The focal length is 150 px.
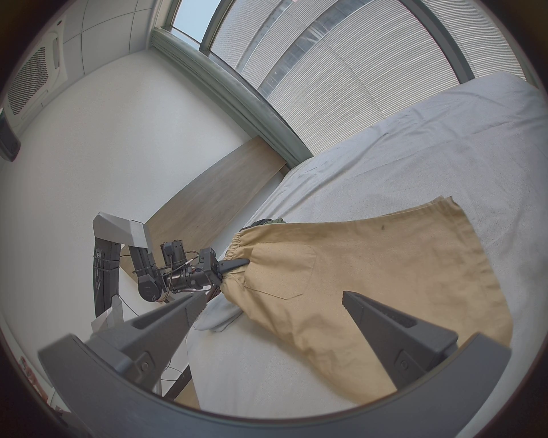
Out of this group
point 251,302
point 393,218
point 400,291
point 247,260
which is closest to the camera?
point 400,291

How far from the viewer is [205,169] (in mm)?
1038

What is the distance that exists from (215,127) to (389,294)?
150.9 centimetres

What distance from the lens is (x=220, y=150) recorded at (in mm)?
1136

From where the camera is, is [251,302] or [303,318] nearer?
[303,318]

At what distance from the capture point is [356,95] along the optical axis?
73.2 cm

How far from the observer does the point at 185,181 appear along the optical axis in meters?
0.941

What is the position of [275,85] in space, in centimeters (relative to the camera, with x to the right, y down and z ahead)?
(2.1, -113.0, 98.0)

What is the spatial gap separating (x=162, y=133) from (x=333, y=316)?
1423 millimetres

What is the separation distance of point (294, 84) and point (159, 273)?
4.618ft

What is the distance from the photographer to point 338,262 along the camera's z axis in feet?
0.777

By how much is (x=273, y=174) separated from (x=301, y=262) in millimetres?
1125

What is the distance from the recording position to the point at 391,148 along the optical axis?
1.283 feet

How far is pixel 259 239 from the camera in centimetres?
35.0

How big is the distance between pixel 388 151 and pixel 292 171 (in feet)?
2.958

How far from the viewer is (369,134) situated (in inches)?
25.24

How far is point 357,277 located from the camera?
0.194 meters

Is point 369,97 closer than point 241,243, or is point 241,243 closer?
point 241,243

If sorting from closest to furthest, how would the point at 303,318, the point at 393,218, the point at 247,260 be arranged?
the point at 303,318 → the point at 393,218 → the point at 247,260

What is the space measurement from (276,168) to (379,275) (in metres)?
1.277

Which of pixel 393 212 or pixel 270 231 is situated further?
pixel 270 231

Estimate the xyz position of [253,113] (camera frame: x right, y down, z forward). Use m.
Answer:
(-0.171, -0.917, 1.099)

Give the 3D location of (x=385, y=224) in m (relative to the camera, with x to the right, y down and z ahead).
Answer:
(0.196, 0.009, 0.221)
